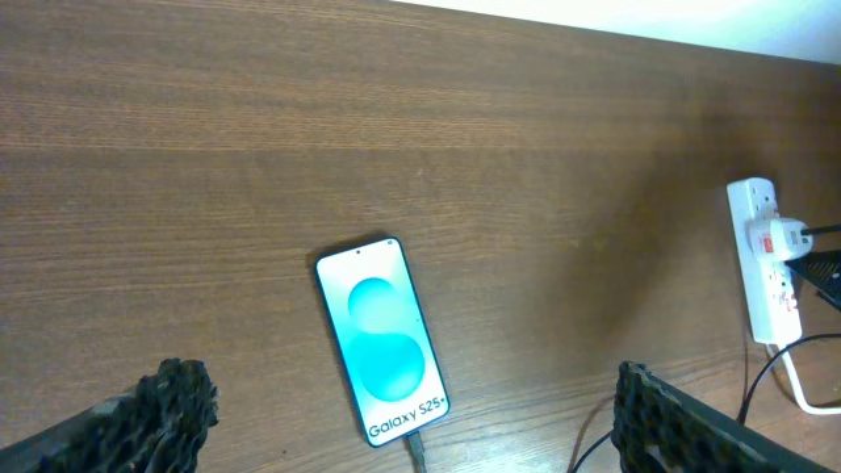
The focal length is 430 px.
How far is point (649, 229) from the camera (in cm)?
49.2
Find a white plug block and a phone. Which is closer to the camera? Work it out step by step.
White plug block: pixel (766, 275), depth: about 52.0 cm
Phone: pixel (375, 314), depth: about 35.0 cm
Comparison: 35.0 < 52.0
Answer: phone
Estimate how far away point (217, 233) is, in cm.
32.4
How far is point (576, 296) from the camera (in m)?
0.44
